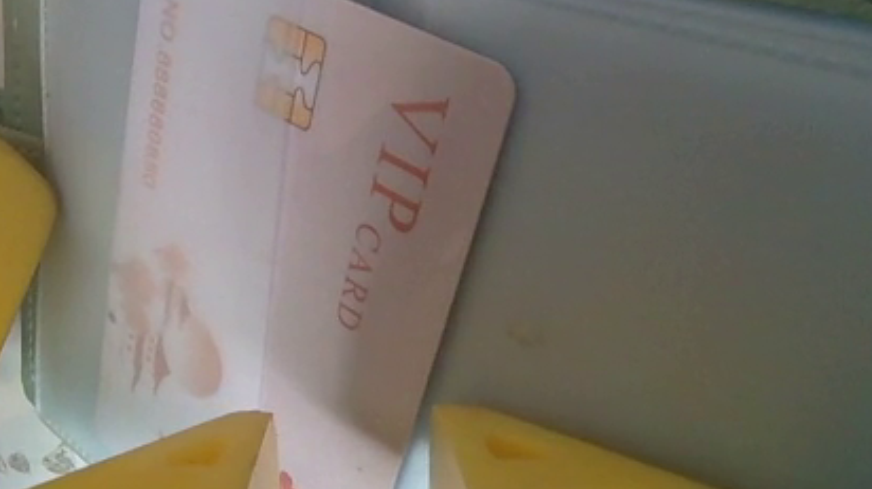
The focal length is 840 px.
The sideways and vertical offset from the gripper's axis to the white card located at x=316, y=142 is 0.4 centimeters to the left and 2.9 centimeters up.
